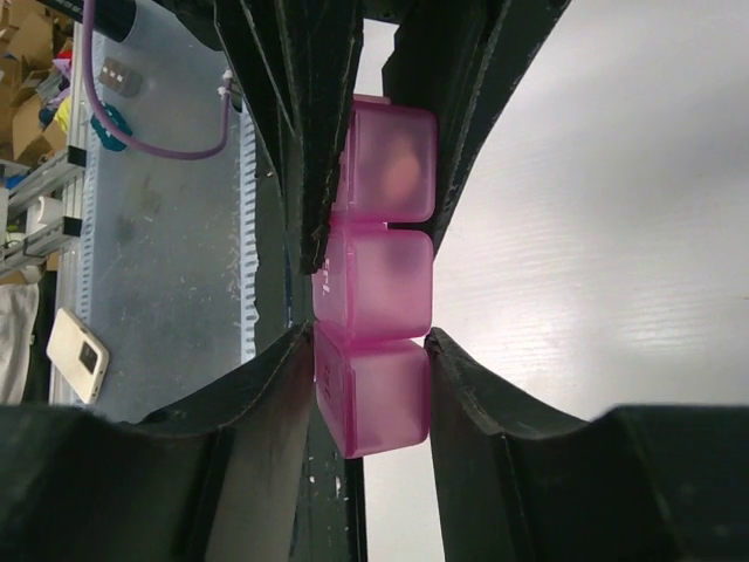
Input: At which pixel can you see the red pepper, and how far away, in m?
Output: Not found.
Input: At which pixel can you see a pill box, and how far away, in m?
Output: (375, 293), 0.103 meters
